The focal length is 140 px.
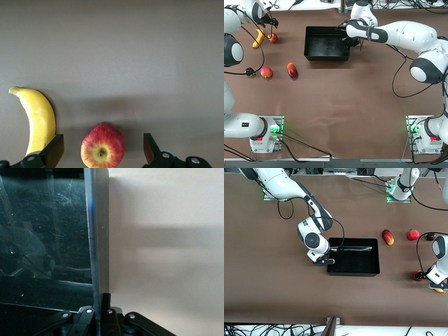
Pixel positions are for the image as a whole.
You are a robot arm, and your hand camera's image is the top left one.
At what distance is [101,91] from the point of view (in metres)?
0.255

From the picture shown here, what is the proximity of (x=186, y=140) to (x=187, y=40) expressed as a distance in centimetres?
18.5

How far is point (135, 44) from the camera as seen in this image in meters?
0.255

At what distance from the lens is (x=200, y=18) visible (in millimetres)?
252

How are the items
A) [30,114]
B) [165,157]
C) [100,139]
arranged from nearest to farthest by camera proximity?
1. [165,157]
2. [100,139]
3. [30,114]

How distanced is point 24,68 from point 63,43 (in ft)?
0.302

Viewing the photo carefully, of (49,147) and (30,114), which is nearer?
(49,147)

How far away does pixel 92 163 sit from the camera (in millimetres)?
193

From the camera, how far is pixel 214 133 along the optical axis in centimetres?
24.6

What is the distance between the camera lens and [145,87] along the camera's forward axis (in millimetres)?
252

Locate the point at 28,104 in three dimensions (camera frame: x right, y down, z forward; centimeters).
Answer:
(-14.5, 3.2, 23.2)

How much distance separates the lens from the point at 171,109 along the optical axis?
0.250 m

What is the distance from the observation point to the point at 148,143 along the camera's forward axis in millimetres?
129

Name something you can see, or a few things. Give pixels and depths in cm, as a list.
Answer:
- banana (37, 119): 22.6 cm
- apple (102, 150): 20.1 cm

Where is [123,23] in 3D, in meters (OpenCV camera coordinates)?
(0.020, -0.118, 0.256)

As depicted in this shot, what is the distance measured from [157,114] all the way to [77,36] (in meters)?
0.210

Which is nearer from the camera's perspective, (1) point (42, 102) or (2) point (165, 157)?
(2) point (165, 157)

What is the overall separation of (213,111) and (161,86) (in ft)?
0.343
